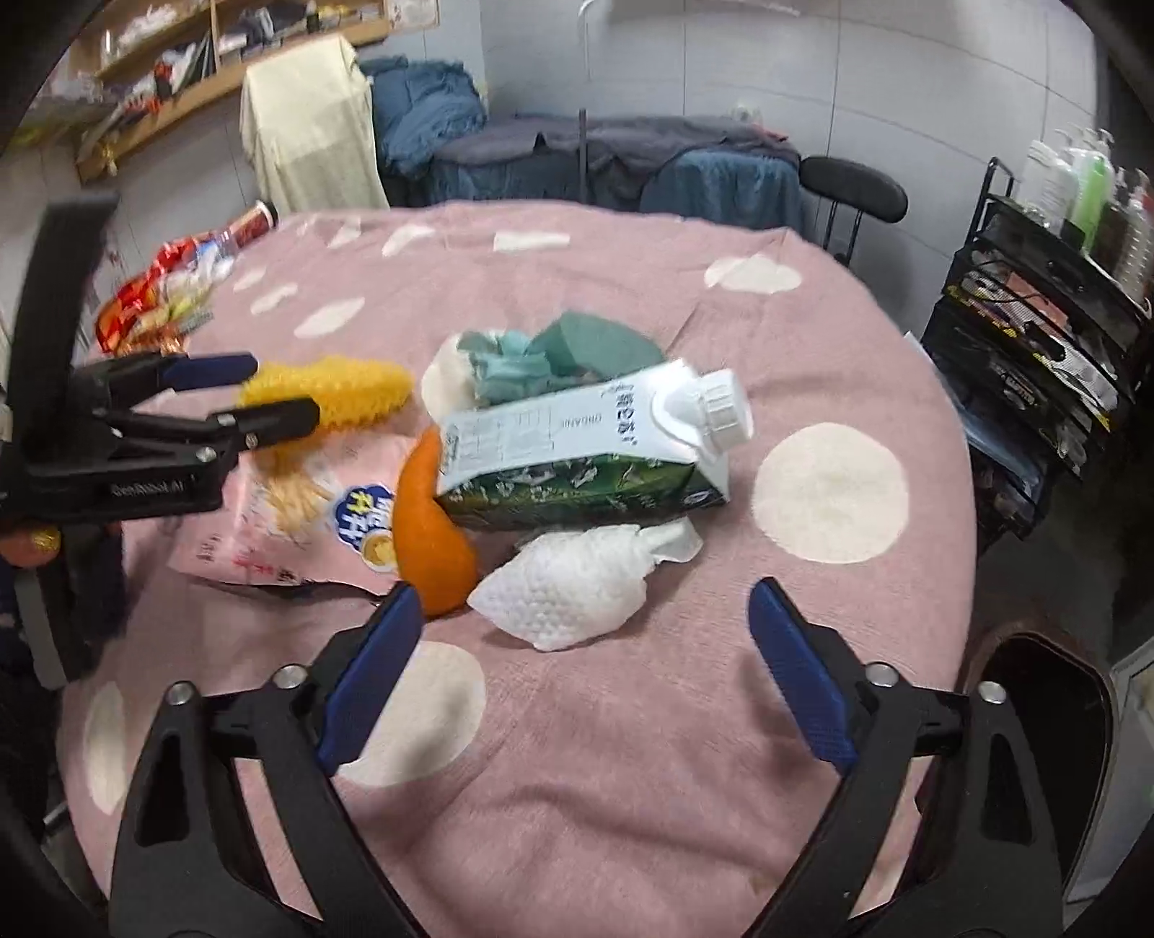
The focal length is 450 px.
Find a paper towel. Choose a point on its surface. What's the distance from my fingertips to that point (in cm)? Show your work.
Where the fingertips would meet: at (589, 589), depth ≈ 12.9 cm
Paper towel: at (570, 585), depth ≈ 14.8 cm
Ahead = object depth − fingertip depth = 14.8 − 12.9 = 1.9 cm
Right of the fingertips ≈ -0.6 cm
Down from the fingertips ≈ 0.4 cm
Total distance = √(ahead² + right² + down²) = √(1.9² + (-0.6)² + 0.4²) = 2.0 cm
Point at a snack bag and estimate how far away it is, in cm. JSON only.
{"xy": [304, 519], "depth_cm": 17.3}
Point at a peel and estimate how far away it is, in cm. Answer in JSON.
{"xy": [432, 527], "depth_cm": 17.3}
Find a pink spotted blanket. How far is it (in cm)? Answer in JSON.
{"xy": [649, 757], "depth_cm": 9.8}
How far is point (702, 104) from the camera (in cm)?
110.5
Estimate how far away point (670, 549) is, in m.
0.152
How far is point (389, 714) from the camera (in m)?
0.122
